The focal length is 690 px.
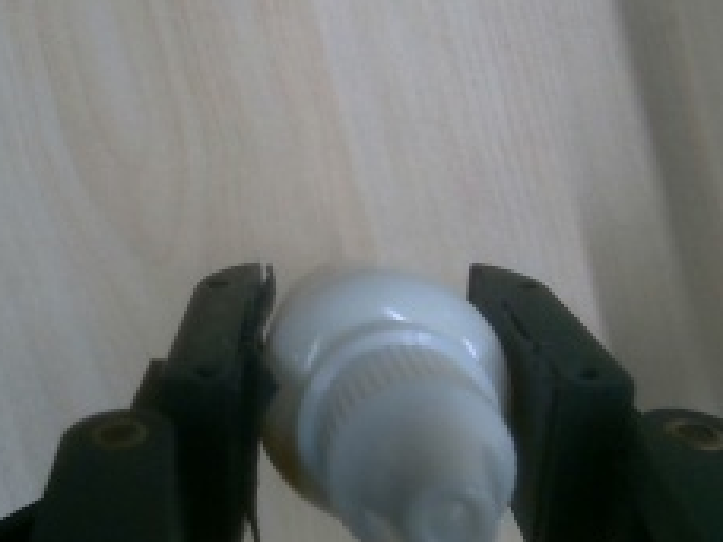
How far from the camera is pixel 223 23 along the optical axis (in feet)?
0.49

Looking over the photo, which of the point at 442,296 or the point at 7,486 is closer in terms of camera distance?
the point at 442,296

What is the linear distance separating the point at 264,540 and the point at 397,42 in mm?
118

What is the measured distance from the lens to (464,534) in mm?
65

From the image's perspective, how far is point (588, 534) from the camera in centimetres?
7.9

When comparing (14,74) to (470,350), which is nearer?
(470,350)

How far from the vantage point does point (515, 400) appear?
0.283 ft

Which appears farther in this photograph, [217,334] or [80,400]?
[80,400]

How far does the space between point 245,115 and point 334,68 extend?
2.3cm

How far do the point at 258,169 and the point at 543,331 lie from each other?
0.09 meters

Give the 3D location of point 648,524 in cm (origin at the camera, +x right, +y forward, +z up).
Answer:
(2.7, 6.7, -2.4)

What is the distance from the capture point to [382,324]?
3.27 inches

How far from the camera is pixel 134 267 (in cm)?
15.2

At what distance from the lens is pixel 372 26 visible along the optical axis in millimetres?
155

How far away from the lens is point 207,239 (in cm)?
15.3

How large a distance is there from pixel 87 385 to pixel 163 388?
0.294 feet

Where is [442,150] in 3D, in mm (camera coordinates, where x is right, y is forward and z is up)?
(18, 159, 27)
